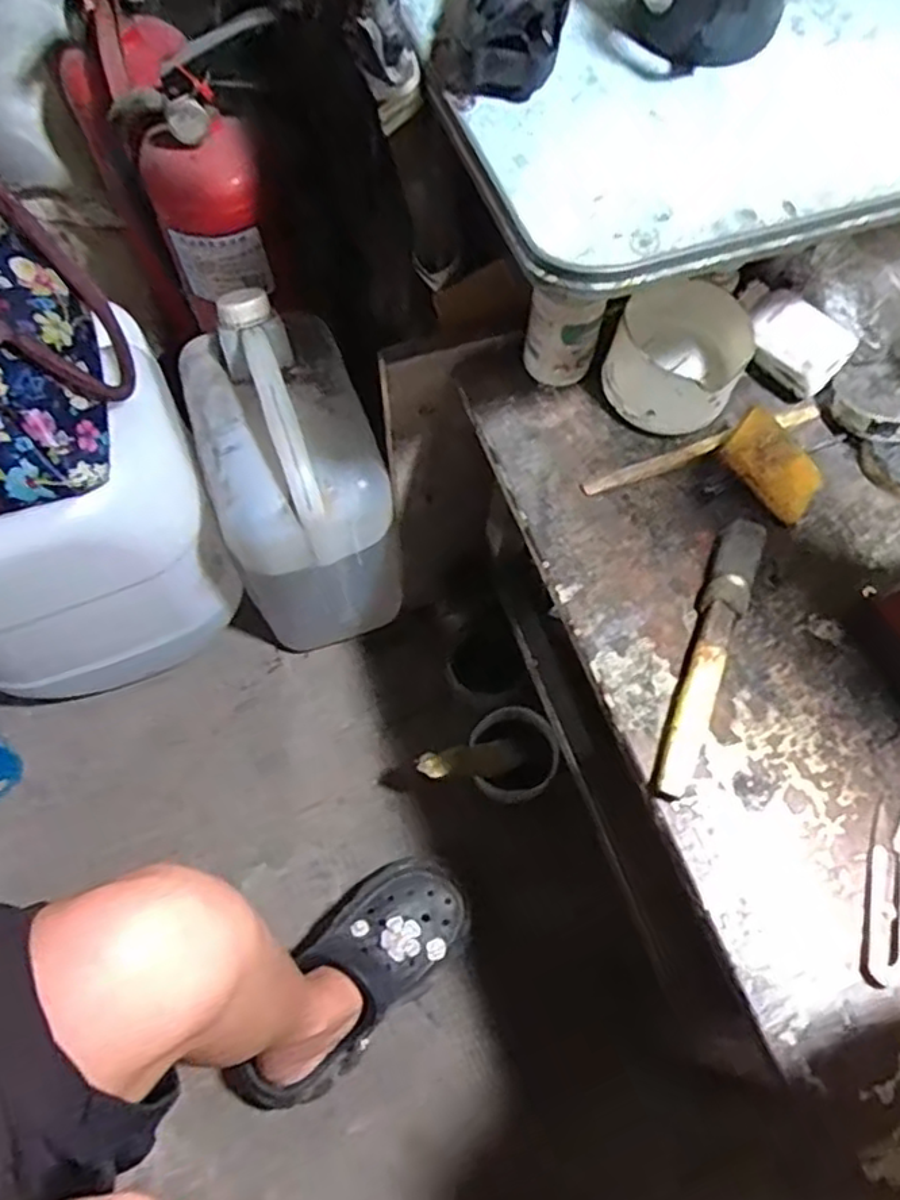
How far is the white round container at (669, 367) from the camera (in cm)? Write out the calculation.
Edge pixels: (677, 280), (677, 436)
Real size: about 11.0 cm
Size in pixels = 436 - 280 = 156 px
Focal length: about 780 px
Distance from the camera = focal length * real size / size in pixels = 780 * 11.0 / 156 = 55.0 cm
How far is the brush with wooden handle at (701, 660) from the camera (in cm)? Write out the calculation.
Edge pixels: (749, 520), (662, 799)
Real size: about 18.1 cm
Size in pixels = sqrt((749 - 662)^2 + (799 - 520)^2) = 292 px
Distance from the camera = focal length * real size / size in pixels = 780 * 18.1 / 292 = 48.3 cm
